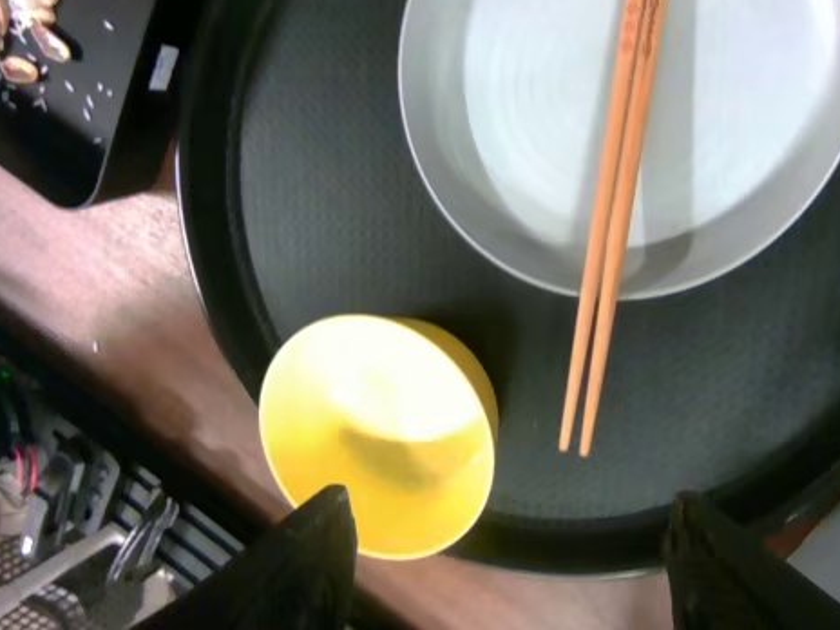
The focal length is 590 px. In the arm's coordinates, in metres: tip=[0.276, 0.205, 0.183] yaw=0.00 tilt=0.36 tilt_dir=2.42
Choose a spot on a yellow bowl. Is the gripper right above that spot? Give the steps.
Yellow bowl: at (377, 400)
Spot straight below the gripper: (613, 314)
Gap right in the image ≈ -0.125 m
Gap up in the image ≈ -0.060 m
Image right, in the arm's axes = (cos(yaw), sin(yaw)) = (cos(0.00), sin(0.00)) = (1.000, 0.000)
Image up, in the arm's axes = (-sin(yaw), cos(yaw)) = (0.000, 1.000)
Move = gap right × image right + gap up × image up = -0.125 × (1.000, 0.000) + (-0.060) × (0.000, 1.000) = (-0.125, -0.060) m
Target = tip + move = (0.276, 0.205) + (-0.125, -0.060) = (0.151, 0.145) m
Distance to move = √((-0.125)² + (-0.060)²) = 0.139 m
Lined up (within 0.02 m)? 0.139 ≥ 0.02, so no
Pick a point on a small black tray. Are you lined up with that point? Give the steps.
Small black tray: at (84, 160)
Spot straight below the gripper: (613, 314)
Gap right in the image ≈ -0.318 m
Gap up in the image ≈ 0.068 m
Image right, in the arm's axes = (cos(yaw), sin(yaw)) = (cos(0.00), sin(0.00)) = (1.000, 0.000)
Image up, in the arm's axes = (-sin(yaw), cos(yaw)) = (0.000, 1.000)
Move = gap right × image right + gap up × image up = -0.318 × (1.000, 0.000) + 0.068 × (0.000, 1.000) = (-0.318, 0.068) m
Target = tip + move = (0.276, 0.205) + (-0.318, 0.068) = (-0.042, 0.273) m
Distance to move = √((-0.318)² + 0.068²) = 0.325 m
Lined up (within 0.02 m)? 0.325 ≥ 0.02, so no
